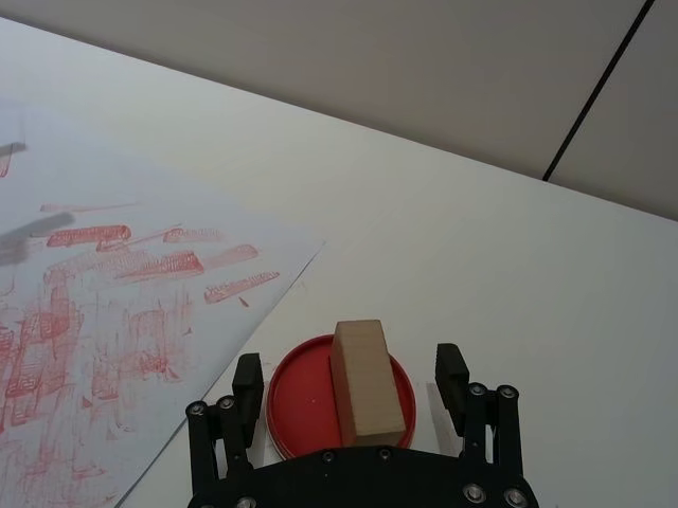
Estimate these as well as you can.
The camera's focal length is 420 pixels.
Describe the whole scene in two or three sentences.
A black two-fingered gripper is open above a white surface, with a light wooden block resting on a round red object between its fingers. To the left lies a sheet of white paper covered in red smudges and streaks. A grey surface with a thin black line is visible beyond the far edge.
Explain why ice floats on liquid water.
Ice floats because water expands as it freezes, making ice less dense than liquid water.
Give the depth of the surface at (245,304) relative to the camera. Tell me briefly.
Approximately 8.5 in.
Find the depth of the paper at (107,316). Tell me briefly.
About 7.8 in.
Ranking the point at (364,380) and the surface at (578,459) by distance from the camera, which comes out farther? Answer in a sentence.
That's the surface at (578,459).
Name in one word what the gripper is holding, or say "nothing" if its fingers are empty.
Nothing
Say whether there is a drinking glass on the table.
No, there isn't.
